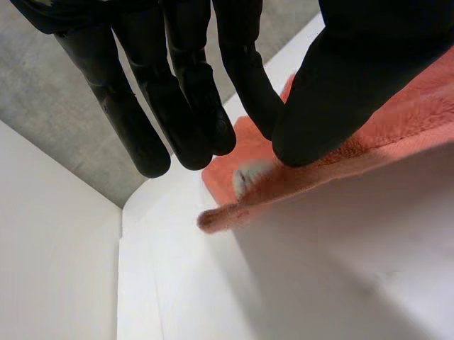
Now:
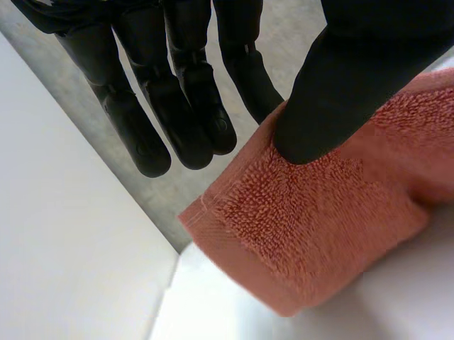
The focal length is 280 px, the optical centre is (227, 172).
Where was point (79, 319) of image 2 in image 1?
[57, 275]
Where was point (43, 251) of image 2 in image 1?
[3, 231]
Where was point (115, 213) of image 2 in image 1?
[53, 185]
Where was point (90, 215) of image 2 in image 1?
[30, 192]
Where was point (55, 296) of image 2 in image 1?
[30, 263]
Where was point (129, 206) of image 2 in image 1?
[62, 175]
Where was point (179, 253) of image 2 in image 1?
[121, 208]
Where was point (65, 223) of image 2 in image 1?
[11, 204]
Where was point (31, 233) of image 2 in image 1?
out of view
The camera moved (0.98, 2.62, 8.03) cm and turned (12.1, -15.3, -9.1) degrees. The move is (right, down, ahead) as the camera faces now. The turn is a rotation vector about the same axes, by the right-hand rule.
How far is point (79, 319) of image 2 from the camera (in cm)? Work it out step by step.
In image 1: (57, 275)
Lens distortion: small
With the camera's turn undone = (57, 275) rotated by (-12.1, 15.3, 9.1) degrees = (119, 308)
Disparity in x = 119 − 79 = 40 px
Pixels from centre = 119 − 227 = -108 px
Depth = (focal length × move right − pixels from centre × move ahead) / disparity = (280 × 0.98 − (-108) × 8.03) / 40 = (274.4 − (-867.24)) / 40 = 1141.64 / 40 = 28.5 cm
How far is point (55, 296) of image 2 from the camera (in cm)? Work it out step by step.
In image 1: (30, 263)
Lens distortion: small
With the camera's turn undone = (30, 263) rotated by (-12.1, 15.3, 9.1) degrees = (101, 289)
Disparity in x = 101 − 55 = 46 px
Pixels from centre = 101 − 227 = -126 px
Depth = (focal length × move right − pixels from centre × move ahead) / disparity = (280 × 0.98 − (-126) × 8.03) / 46 = (274.4 − (-1011.78)) / 46 = 1286.18 / 46 = 28.0 cm
